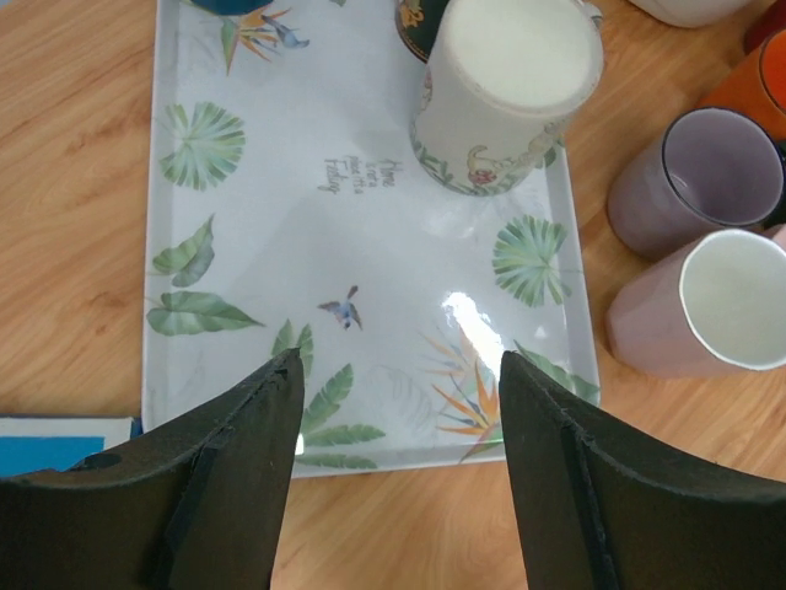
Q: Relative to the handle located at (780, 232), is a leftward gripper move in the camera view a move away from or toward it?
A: away from
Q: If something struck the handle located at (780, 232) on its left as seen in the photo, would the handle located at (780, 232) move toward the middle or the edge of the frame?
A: the edge
